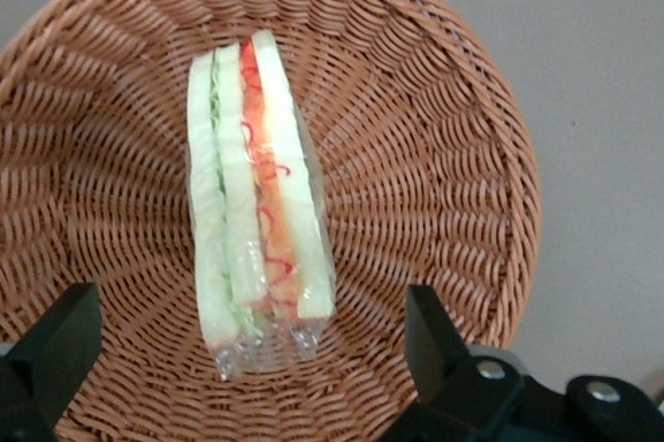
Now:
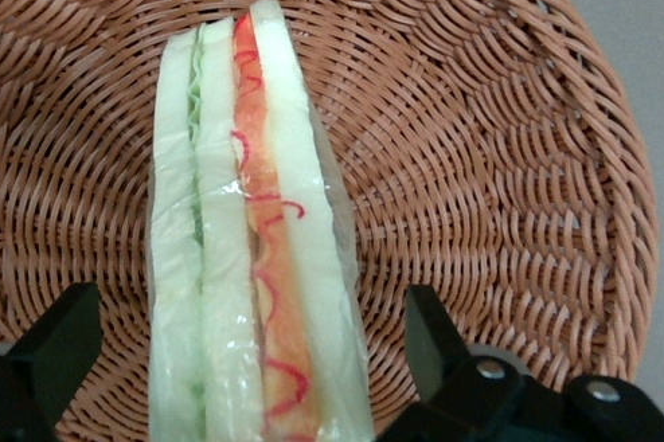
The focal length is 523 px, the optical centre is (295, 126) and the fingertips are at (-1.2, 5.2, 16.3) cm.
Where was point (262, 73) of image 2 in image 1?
[261, 83]
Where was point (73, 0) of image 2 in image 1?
[125, 32]
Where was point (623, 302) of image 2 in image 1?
[516, 242]
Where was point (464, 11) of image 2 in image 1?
[403, 38]
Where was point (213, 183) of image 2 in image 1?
[230, 155]
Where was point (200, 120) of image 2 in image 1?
[219, 115]
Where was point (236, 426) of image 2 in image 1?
[250, 289]
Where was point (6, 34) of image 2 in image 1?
[79, 57]
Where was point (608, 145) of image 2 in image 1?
[502, 131]
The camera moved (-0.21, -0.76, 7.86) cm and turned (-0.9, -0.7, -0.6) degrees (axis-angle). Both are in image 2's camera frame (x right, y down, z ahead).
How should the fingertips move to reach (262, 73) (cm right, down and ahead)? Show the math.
Same point in image 1: (261, 83)
Lens distortion: small
Corrected for the turn = (261, 83) rotated by (0.9, 0.7, 0.6) degrees = (268, 74)
Shift in x = 268 - 262 = 6 px, too small to triangulate
Depth: about 16.4 cm
Right of the camera = (x - centre x) * depth / focal length = (262 - 295) * 16.4 / 523 = -1.0 cm
Down from the camera = (y - centre y) * depth / focal length = (73 - 126) * 16.4 / 523 = -1.7 cm
Offset = (right, down, depth) - fingertips = (-1.0, -1.7, 16.4) - (-1.2, 5.2, 16.3) = (0.2, -6.9, 0.1) cm
Would the fingertips close on that exact spot? no
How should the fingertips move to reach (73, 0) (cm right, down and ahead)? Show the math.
Same point in image 1: (125, 32)
Lens distortion: small
Corrected for the turn = (125, 32) rotated by (0.9, 0.7, 0.6) degrees = (133, 22)
Shift in x = 133 - 73 = 60 px
Pixels from centre = 133 - 295 = -162 px
Depth = (focal length * move right - pixels from centre * move ahead) / shift = (523 * (-0.21) - (-162) * 7.86) / 60 = (-109.83 - (-1273.32)) / 60 = 1163.49 / 60 = 19.4 cm
Right of the camera = (x - centre x) * depth / focal length = (73 - 295) * 19.4 / 523 = -8.2 cm
Down from the camera = (y - centre y) * depth / focal length = (0 - 126) * 19.4 / 523 = -4.7 cm
Offset = (right, down, depth) - fingertips = (-8.2, -4.7, 19.4) - (-1.2, 5.2, 16.3) = (-7.0, -9.9, 3.1) cm
Would the fingertips close on that exact spot? no
